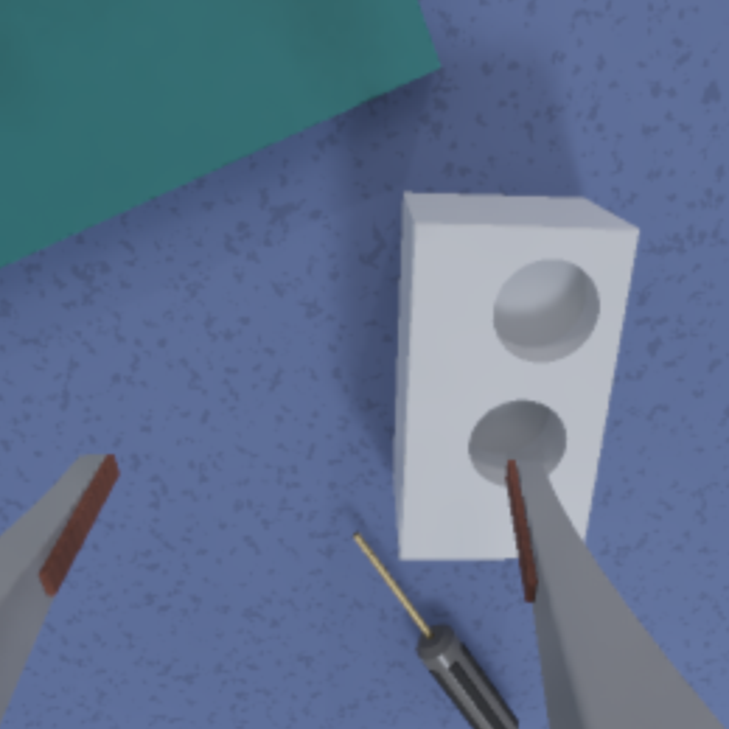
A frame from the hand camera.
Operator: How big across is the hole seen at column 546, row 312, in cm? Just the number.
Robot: 3
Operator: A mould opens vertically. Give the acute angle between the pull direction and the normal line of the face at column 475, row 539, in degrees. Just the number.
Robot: 0
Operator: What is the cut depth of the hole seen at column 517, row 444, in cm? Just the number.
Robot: 2
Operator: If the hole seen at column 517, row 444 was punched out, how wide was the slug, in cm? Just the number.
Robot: 3
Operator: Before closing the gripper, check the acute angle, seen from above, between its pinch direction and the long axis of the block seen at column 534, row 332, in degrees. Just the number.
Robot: 88
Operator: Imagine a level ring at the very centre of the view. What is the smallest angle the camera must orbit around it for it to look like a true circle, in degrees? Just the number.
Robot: 22
